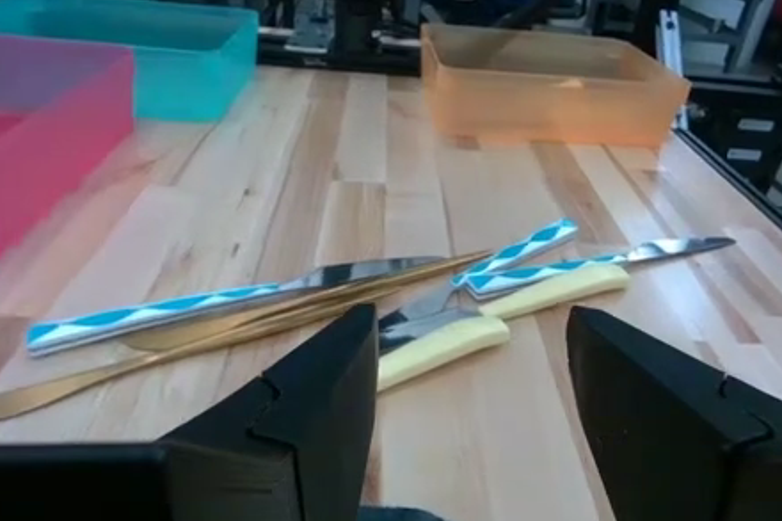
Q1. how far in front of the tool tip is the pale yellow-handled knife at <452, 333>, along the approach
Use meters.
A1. 0.155 m

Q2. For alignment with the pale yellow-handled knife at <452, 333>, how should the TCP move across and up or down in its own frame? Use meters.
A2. Right 0.005 m, down 0.091 m

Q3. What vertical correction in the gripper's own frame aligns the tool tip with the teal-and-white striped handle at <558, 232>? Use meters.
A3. Down 0.082 m

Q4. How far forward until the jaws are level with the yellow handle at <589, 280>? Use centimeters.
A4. 21.9 cm

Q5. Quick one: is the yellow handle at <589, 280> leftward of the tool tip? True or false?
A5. False

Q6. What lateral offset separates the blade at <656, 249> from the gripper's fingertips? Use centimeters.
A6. Right 15.4 cm

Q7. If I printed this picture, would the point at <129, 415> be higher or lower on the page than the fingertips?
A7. Lower

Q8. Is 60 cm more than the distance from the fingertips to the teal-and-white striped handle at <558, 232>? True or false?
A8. True

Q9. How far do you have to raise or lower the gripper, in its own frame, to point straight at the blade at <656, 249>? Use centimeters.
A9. Down 9.5 cm

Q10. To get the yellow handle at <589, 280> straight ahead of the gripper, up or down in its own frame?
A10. Down

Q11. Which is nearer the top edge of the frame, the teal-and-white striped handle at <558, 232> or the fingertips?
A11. The teal-and-white striped handle at <558, 232>

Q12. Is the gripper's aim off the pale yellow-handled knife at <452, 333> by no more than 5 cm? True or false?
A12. False

